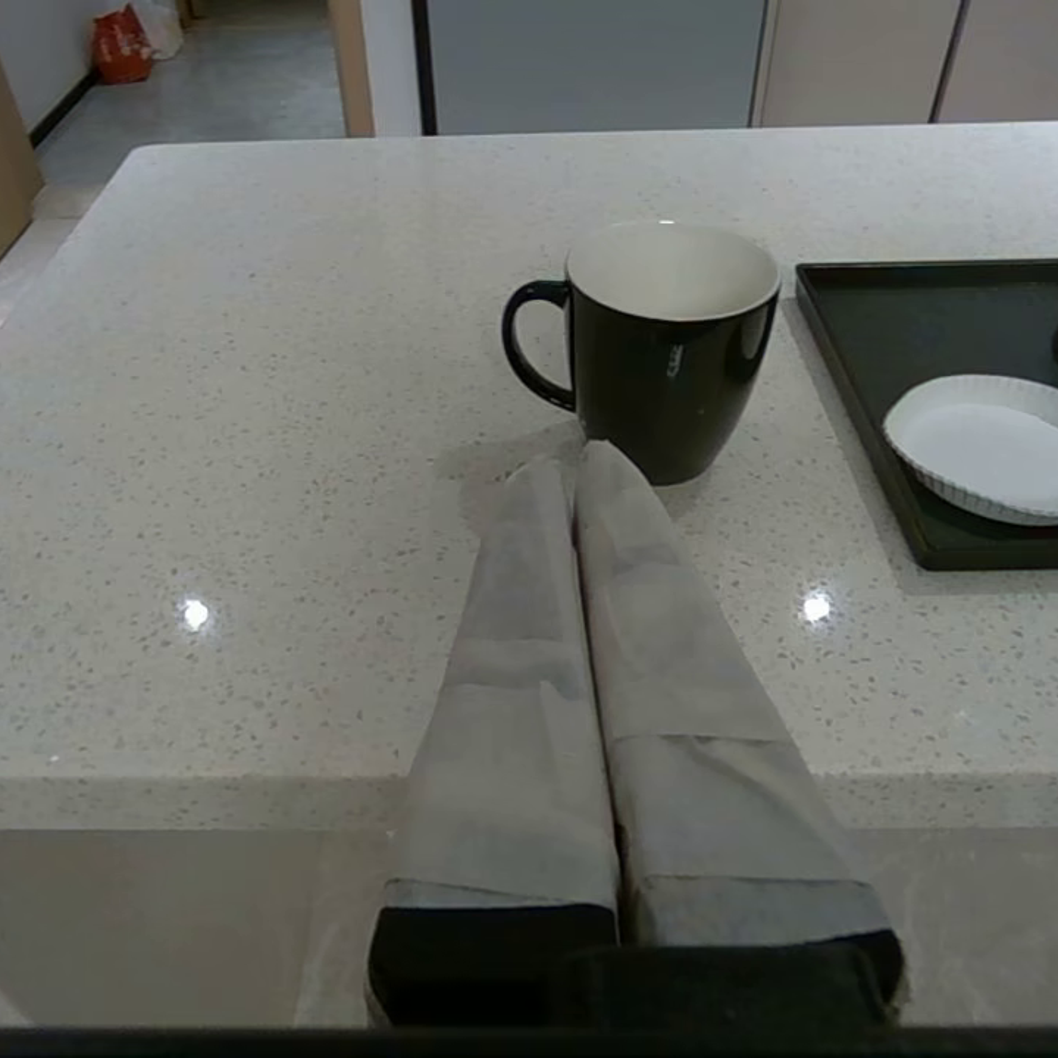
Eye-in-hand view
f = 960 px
### Could you tell me whether the mug would fit into a gap 47 mm wide? Answer in JSON.
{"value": false}

### Could you estimate how far the mug is from the camera in millimeters? Answer in JSON.
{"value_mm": 382}

